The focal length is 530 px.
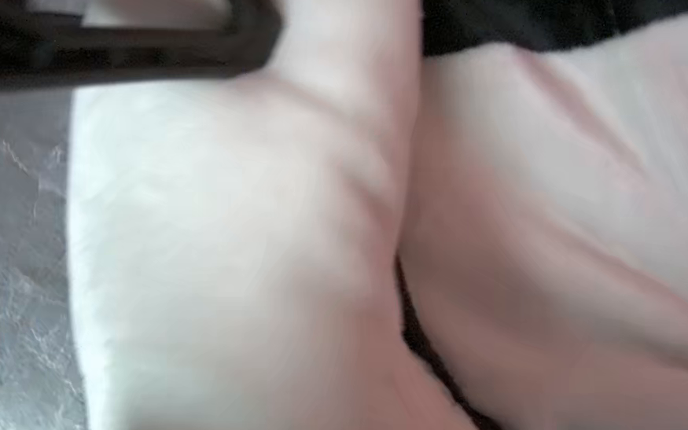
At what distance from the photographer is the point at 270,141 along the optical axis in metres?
0.12

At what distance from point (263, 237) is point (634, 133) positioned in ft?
0.48

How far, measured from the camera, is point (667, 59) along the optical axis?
19.8cm

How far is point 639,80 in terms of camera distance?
0.20m

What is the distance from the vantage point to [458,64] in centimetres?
20.3

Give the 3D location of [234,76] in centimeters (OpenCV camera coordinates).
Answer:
(-2.7, -3.1, 12.4)

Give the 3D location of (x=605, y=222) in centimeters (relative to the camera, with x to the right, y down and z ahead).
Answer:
(8.8, 0.2, 19.3)

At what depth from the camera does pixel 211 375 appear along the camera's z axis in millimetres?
109

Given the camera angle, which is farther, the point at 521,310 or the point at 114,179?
the point at 521,310

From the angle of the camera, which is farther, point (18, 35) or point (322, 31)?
point (322, 31)

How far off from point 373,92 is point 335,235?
0.117 ft

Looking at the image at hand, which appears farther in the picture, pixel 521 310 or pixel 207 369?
pixel 521 310

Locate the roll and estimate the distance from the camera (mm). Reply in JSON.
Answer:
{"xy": [257, 268], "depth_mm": 115}

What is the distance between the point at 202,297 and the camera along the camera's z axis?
113 millimetres

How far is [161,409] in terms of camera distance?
0.347 feet

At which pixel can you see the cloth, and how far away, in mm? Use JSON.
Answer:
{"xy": [623, 229], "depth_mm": 193}

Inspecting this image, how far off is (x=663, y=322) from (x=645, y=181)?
0.145 feet

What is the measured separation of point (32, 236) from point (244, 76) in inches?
5.63

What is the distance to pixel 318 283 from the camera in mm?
117
